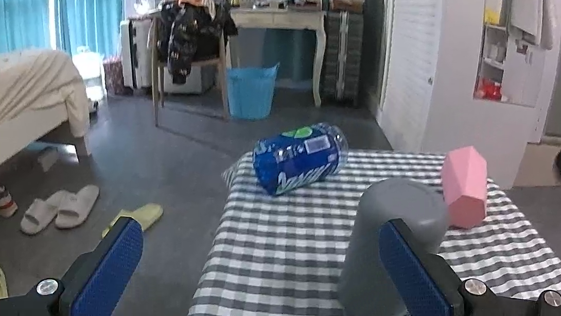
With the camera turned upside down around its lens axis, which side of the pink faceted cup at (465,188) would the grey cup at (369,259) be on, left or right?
Right.

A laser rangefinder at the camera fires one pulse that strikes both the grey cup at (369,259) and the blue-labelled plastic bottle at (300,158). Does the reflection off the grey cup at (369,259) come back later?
No.

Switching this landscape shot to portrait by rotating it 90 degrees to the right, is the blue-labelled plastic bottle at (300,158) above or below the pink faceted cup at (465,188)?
Above.

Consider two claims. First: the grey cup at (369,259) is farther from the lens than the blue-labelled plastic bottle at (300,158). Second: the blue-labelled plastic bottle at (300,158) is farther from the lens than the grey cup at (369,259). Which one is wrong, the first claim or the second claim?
The first claim.

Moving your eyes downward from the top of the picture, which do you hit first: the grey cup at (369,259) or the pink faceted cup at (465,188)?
The pink faceted cup.

